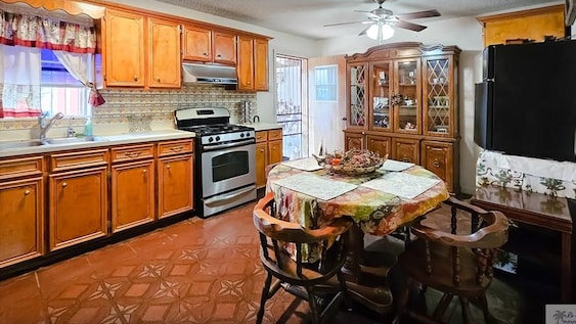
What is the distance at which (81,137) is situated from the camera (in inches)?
133

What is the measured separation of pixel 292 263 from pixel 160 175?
7.00 feet

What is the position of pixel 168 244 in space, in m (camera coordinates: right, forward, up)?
(-1.10, 3.19, -0.76)

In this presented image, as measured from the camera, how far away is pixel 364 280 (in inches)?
90.8

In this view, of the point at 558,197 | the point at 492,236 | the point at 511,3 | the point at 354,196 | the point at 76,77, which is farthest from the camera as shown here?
the point at 511,3

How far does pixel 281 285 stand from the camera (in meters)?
2.13

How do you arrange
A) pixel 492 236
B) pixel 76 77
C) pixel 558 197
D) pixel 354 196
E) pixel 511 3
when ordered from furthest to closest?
pixel 511 3 → pixel 76 77 → pixel 558 197 → pixel 354 196 → pixel 492 236

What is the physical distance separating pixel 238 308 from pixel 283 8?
339cm

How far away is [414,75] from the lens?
15.0 feet

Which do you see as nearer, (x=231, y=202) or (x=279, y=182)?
(x=279, y=182)

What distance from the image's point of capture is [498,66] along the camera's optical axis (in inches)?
101

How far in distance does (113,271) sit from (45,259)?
1.96 ft

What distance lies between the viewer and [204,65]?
405 cm

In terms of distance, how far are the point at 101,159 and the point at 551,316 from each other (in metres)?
3.50

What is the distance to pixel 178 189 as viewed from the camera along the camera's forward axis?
3696 mm

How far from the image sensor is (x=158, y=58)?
11.9 feet

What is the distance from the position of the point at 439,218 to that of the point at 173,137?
3019 mm

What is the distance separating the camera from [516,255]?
247 centimetres

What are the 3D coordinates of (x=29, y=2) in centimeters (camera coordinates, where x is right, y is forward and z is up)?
(-206, 273, 127)

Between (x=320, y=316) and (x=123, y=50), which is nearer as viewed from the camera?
(x=320, y=316)

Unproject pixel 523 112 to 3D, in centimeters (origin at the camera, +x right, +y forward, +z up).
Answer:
(174, 248, 36)

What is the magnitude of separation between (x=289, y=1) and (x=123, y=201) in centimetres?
273

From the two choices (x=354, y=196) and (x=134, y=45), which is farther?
(x=134, y=45)
